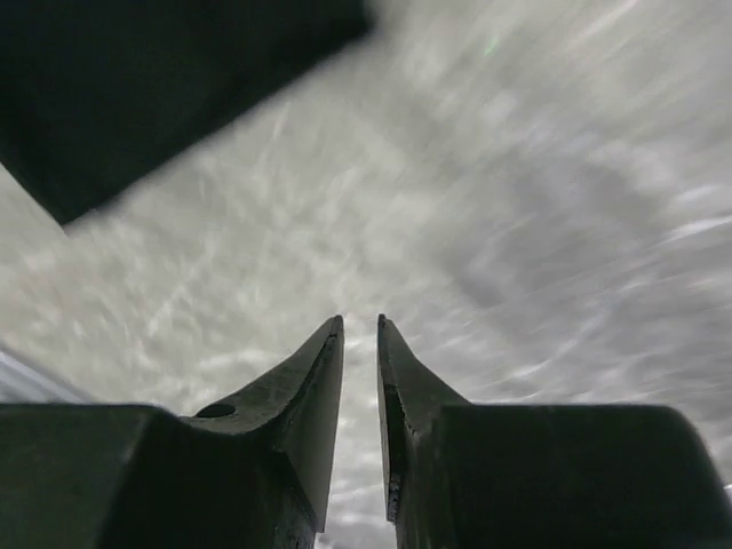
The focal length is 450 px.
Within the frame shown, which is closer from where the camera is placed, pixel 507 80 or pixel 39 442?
pixel 39 442

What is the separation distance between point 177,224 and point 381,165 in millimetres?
101

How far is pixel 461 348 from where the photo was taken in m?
0.234

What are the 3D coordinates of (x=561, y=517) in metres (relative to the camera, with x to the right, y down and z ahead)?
(0.012, 0.016, 0.029)

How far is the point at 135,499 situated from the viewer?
0.031m

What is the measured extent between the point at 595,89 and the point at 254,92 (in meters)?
0.128

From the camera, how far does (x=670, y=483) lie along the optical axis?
0.100ft

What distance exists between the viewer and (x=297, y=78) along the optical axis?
17.0 cm

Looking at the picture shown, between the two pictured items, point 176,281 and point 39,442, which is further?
point 176,281

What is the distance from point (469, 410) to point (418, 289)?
0.184 metres

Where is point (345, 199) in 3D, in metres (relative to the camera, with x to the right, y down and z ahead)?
(-0.012, -0.031, 0.195)

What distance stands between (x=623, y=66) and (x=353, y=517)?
0.329 meters

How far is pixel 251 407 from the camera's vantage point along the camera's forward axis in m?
0.076

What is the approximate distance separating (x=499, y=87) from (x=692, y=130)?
75mm

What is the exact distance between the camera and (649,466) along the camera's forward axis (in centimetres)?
3.1

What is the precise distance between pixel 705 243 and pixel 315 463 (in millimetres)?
191

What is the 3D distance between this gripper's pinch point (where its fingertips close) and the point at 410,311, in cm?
7.9

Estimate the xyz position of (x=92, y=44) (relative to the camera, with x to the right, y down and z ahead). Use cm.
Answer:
(-10.7, -8.6, 16.9)

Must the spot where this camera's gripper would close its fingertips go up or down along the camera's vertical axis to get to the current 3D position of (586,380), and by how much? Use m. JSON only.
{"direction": "down", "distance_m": 0.039}

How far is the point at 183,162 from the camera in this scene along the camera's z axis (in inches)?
7.60

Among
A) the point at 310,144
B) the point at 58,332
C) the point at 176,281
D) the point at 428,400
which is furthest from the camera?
the point at 58,332

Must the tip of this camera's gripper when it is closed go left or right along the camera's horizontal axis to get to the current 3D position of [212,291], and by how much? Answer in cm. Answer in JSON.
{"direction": "left", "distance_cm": 7.8}

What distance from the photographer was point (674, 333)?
0.216 metres

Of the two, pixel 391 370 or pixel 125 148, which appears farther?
pixel 125 148

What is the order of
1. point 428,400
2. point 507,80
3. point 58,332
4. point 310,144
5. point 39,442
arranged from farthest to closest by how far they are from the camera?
point 58,332, point 310,144, point 507,80, point 428,400, point 39,442

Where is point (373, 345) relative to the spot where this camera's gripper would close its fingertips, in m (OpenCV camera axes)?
(0.005, 0.021, 0.090)

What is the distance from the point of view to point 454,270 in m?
0.209
